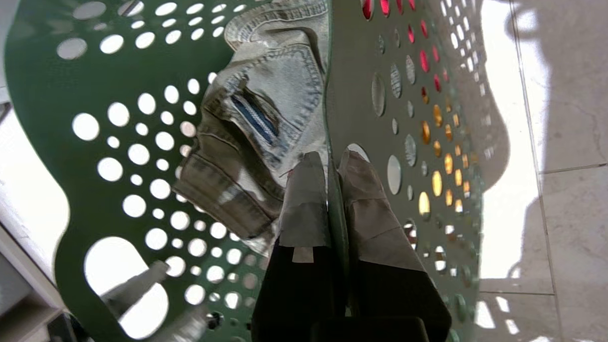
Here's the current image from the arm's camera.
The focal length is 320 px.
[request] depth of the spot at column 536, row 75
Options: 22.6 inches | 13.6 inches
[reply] 13.6 inches
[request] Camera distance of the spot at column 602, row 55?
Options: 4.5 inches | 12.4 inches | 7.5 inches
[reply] 12.4 inches
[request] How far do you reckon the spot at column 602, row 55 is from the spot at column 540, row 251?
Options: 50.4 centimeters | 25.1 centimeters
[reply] 25.1 centimeters
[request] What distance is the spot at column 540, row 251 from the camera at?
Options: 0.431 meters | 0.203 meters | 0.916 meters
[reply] 0.431 meters
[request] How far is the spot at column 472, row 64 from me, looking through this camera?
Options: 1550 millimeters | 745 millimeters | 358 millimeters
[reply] 358 millimeters
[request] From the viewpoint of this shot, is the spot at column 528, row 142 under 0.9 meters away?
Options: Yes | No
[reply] Yes
